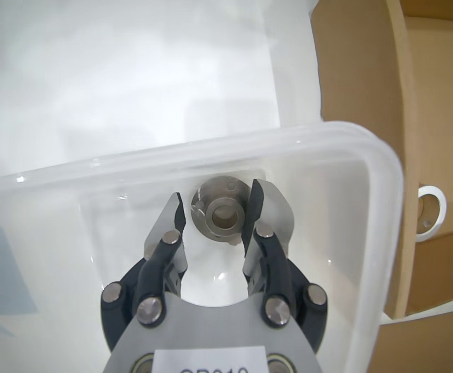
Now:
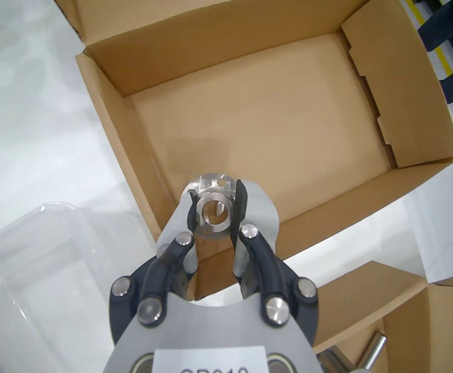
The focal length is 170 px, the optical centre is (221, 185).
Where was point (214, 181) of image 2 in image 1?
moved
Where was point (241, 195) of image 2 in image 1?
on the gripper
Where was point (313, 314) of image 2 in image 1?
on the gripper
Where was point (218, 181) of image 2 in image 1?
moved
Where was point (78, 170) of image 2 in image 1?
[205, 87]
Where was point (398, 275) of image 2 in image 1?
out of view
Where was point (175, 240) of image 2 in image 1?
on the gripper
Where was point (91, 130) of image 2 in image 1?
[241, 36]
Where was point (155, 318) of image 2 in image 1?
on the gripper
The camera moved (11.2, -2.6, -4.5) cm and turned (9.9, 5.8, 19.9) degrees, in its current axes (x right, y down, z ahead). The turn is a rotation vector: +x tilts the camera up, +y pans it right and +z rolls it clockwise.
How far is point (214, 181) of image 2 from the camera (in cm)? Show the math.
Same point in image 1: it moved, so can't triangulate
Depth ≈ 12.8 cm
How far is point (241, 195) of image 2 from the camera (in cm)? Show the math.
Same point in image 1: it moves with the camera, so can't triangulate
Depth ≈ 9.9 cm
